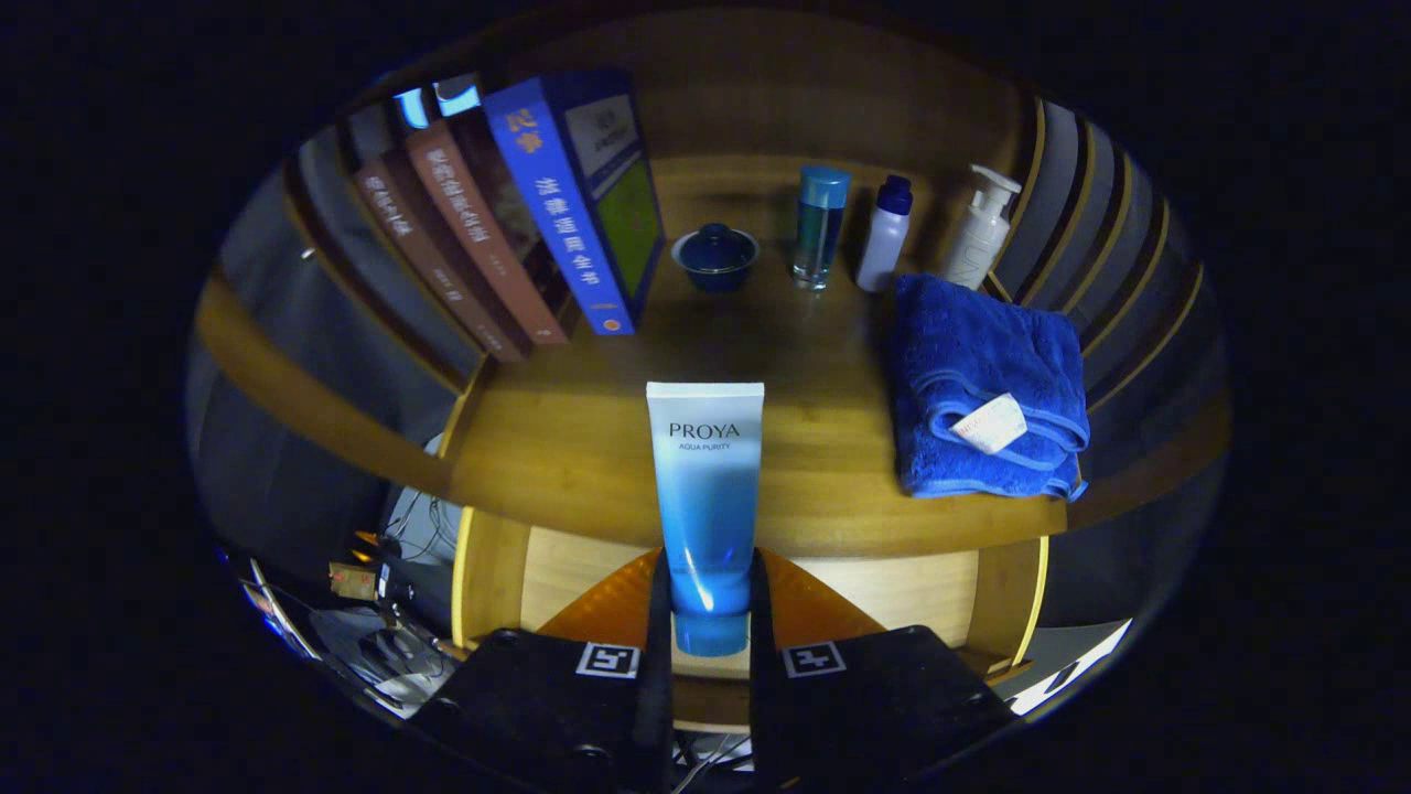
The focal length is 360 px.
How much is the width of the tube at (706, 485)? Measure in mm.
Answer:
That'd be about 30 mm.
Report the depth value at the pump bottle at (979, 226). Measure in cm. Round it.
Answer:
Maybe 20 cm.
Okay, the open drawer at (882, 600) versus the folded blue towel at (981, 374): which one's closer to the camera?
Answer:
It's the folded blue towel.
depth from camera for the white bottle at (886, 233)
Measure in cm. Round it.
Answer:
About 24 cm from the camera.
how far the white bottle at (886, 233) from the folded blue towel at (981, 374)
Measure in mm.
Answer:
Around 155 mm.
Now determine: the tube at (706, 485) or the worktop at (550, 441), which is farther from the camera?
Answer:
The worktop is farther.
